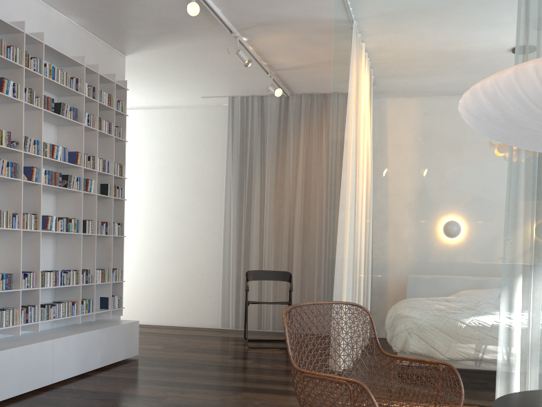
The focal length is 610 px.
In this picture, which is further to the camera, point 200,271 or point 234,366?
point 200,271

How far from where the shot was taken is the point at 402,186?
3849 millimetres

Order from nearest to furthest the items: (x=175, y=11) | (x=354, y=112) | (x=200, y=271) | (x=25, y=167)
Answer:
(x=354, y=112), (x=25, y=167), (x=175, y=11), (x=200, y=271)

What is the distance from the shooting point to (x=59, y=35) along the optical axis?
4.96m

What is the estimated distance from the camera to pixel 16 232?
409 cm

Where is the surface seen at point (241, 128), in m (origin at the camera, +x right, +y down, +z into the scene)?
(-0.35, -0.86, 7.27)

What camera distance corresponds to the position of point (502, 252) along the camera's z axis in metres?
3.66

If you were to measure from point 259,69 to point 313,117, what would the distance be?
1.05 m

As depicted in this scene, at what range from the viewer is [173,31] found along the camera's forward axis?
5.29m

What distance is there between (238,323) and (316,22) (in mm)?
3582

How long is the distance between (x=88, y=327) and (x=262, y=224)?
2.77m

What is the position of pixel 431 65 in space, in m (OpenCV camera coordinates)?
(0.99, -0.85, 3.87)

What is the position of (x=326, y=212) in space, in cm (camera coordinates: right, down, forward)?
(63, 11, 701)

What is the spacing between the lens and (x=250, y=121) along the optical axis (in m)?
7.25

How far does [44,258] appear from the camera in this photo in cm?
468

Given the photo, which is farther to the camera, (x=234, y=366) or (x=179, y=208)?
(x=179, y=208)

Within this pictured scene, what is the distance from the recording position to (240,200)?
7.19 m

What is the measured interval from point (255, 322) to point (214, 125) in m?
2.50

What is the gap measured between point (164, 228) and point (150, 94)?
1.65 meters

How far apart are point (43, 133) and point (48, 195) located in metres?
0.47

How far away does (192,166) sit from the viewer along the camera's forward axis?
778 centimetres

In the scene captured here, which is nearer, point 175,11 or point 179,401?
point 179,401

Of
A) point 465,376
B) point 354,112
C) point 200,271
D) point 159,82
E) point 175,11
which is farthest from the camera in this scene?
point 200,271
